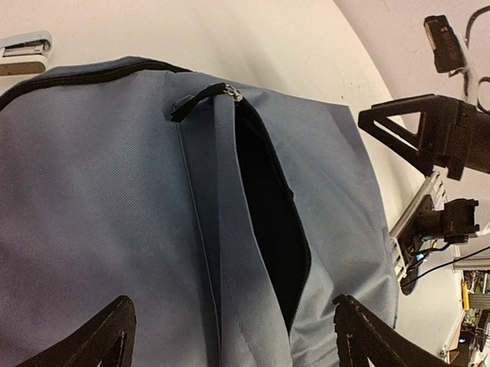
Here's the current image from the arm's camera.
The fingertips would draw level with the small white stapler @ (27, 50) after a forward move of 19.4 cm.
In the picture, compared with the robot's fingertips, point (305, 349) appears lower.
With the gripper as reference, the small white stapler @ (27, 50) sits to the left.
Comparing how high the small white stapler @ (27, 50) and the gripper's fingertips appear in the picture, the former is higher.
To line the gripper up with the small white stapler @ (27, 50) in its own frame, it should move 25.2 cm left and 13.4 cm up.
